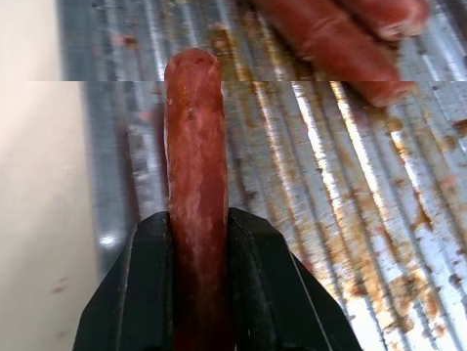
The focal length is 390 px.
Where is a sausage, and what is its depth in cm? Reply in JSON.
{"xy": [317, 28], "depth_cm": 13.8}
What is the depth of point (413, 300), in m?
0.117
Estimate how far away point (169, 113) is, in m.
0.099
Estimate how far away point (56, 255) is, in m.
0.121
